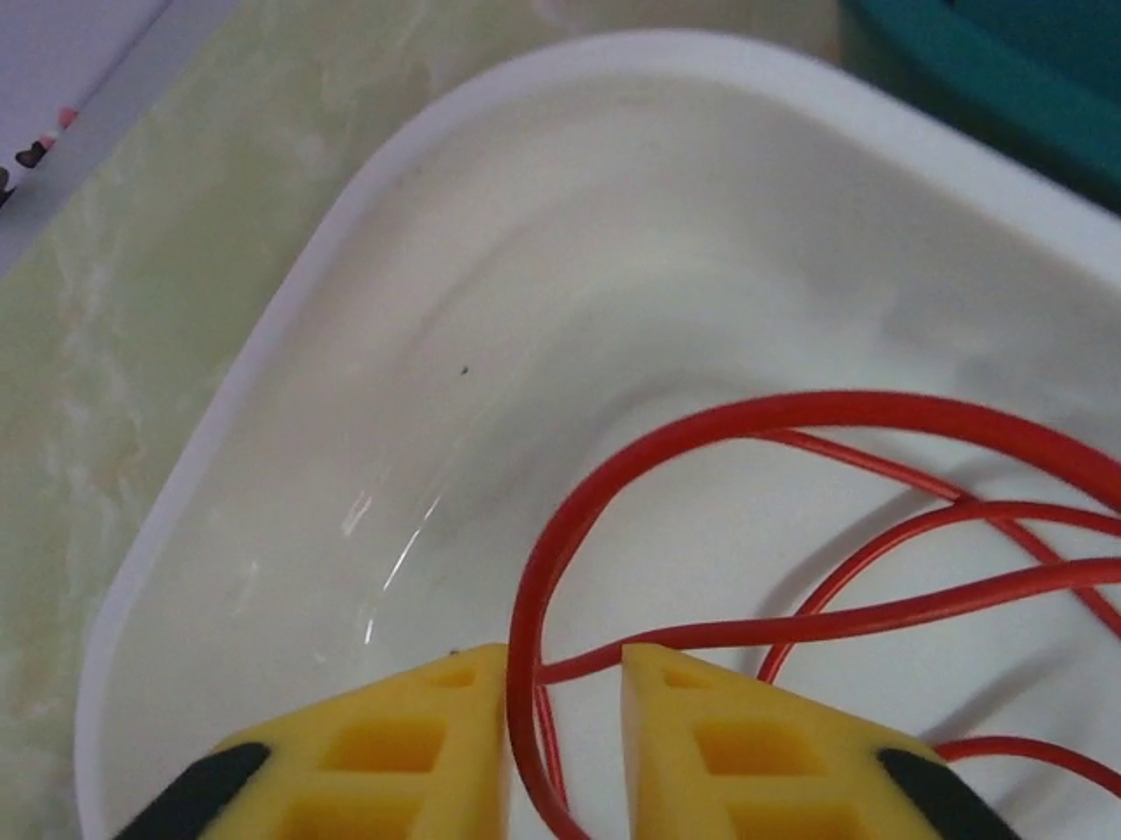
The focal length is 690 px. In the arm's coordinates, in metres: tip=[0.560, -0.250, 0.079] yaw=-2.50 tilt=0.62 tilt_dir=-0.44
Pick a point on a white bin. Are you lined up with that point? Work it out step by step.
White bin: pixel (333, 368)
Where the gripper would land if lowered straight down: (647, 571)
Offset right in the image: about -0.041 m
Offset up in the image: about 0.038 m
Image right, in the arm's axes = (cos(yaw), sin(yaw)) = (cos(-2.50), sin(-2.50)) = (-0.801, -0.598)
Image up, in the arm's axes = (-sin(yaw), cos(yaw)) = (0.598, -0.801)
Move = offset right * image right + offset up * image up = -0.041 * (-0.801, -0.598) + 0.038 * (0.598, -0.801) = (0.056, -0.006) m
Goal = tip + move = (0.560, -0.250) + (0.056, -0.006) = (0.616, -0.256) m
Length of the move = sqrt(0.056^2 + (-0.006)^2) = 0.056 m
Lined up (within 0.02 m)? 0.056 >= 0.02, so no
